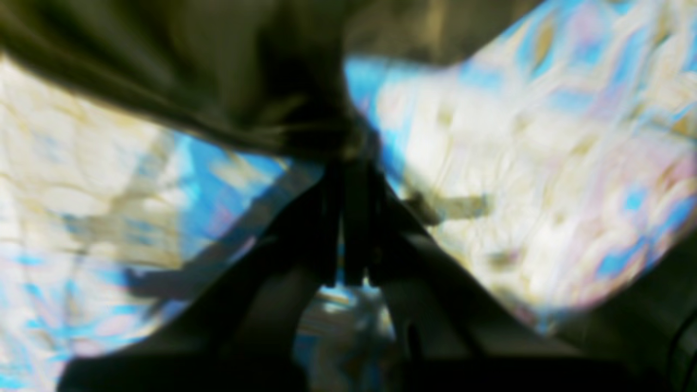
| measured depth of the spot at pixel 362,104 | 10.8 cm |
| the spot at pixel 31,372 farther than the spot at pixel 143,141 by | 3.3 cm |
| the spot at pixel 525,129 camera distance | 12.1 cm |
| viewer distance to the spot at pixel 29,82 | 9.2 cm |
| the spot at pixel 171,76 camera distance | 9.4 cm |
